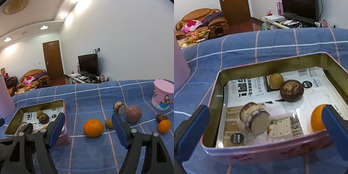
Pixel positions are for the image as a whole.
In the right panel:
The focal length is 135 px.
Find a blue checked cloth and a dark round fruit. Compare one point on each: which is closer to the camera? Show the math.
Blue checked cloth: at (291, 42), depth: about 28.9 cm
Dark round fruit: at (292, 90), depth: about 19.7 cm
Comparison: 19.7 < 28.9
Closer to the camera: dark round fruit
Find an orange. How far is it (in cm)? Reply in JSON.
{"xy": [317, 118], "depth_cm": 14.1}
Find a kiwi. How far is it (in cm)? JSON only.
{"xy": [276, 80], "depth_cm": 22.3}
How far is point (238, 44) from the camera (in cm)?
31.4
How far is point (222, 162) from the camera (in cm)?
12.0
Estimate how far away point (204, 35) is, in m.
1.911
